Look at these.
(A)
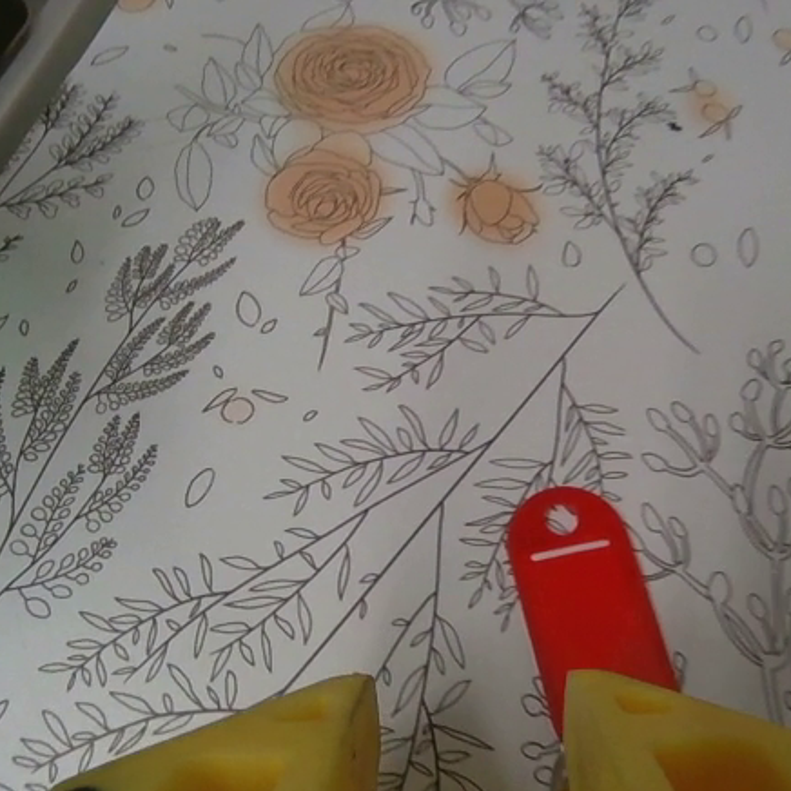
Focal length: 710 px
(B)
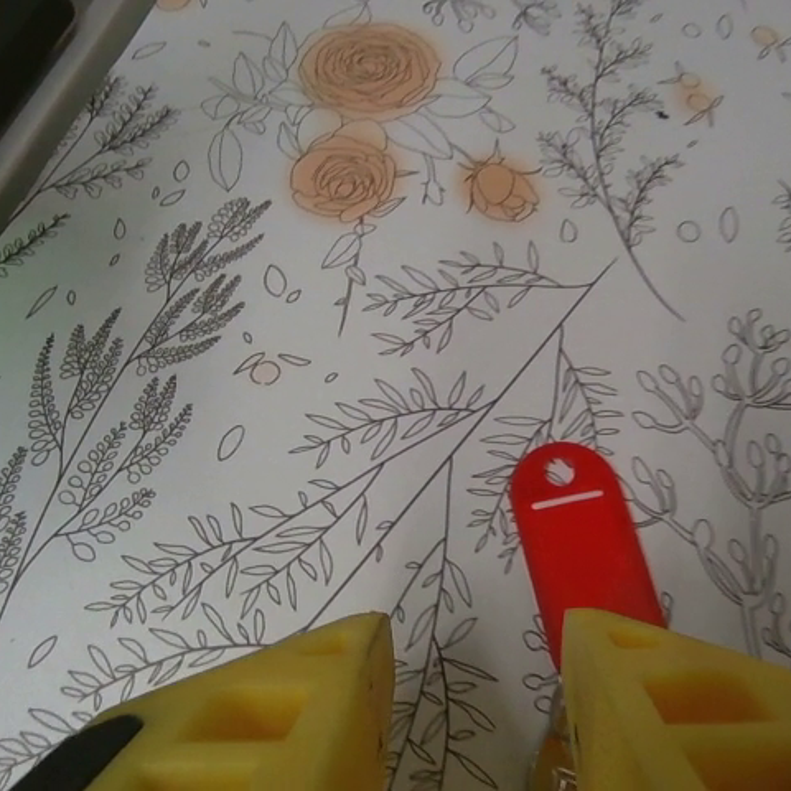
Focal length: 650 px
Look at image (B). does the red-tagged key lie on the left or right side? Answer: Right.
